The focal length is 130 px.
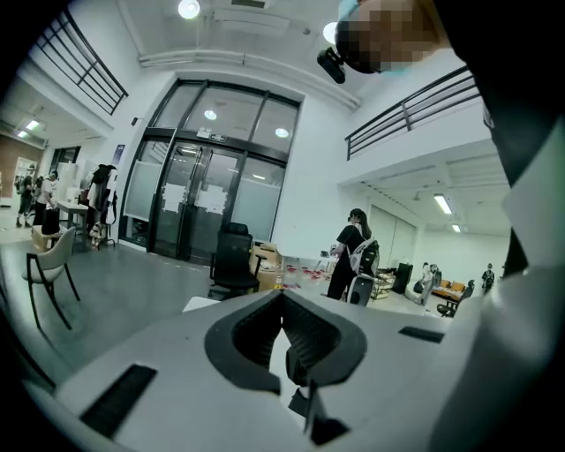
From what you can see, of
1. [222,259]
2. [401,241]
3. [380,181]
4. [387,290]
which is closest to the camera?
[222,259]

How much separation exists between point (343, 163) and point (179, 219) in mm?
3682

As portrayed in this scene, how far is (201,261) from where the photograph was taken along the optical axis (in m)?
2.48

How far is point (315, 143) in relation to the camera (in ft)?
8.78

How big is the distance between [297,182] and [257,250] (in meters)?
1.54

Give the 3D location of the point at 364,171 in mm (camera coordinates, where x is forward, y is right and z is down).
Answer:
(2092, 1474, -967)

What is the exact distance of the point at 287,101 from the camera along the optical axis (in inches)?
107.86

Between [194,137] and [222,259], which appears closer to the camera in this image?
[222,259]

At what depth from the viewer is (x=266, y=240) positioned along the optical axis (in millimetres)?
2820

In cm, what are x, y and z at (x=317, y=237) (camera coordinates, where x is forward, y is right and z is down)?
(278.4, 74.8, 25.3)

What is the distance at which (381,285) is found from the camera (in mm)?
3138

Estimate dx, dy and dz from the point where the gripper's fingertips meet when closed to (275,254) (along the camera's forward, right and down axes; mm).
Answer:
(2153, -118, 456)

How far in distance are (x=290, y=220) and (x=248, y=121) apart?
2.47 metres

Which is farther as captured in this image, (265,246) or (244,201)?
(244,201)

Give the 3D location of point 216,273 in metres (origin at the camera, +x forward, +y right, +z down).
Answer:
(1.471, -0.793, 0.583)

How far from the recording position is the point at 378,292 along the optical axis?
3.04 m

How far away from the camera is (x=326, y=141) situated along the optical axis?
2734 mm

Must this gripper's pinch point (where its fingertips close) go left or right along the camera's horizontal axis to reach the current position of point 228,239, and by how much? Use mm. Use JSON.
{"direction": "left", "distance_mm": 801}

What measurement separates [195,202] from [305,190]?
2260 millimetres

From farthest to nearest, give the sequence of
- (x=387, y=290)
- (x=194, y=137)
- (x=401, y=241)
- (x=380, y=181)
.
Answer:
(x=401, y=241), (x=387, y=290), (x=380, y=181), (x=194, y=137)

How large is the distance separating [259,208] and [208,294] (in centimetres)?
184.0

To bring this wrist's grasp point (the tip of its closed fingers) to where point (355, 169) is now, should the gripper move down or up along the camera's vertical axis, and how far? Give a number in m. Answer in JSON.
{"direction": "up", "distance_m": 1.134}

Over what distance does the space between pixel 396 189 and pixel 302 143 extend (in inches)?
100.08

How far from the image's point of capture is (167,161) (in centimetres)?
213.9

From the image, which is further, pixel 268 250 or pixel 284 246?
pixel 284 246

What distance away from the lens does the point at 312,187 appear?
2.70 metres

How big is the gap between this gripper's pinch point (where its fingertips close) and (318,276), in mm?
2180
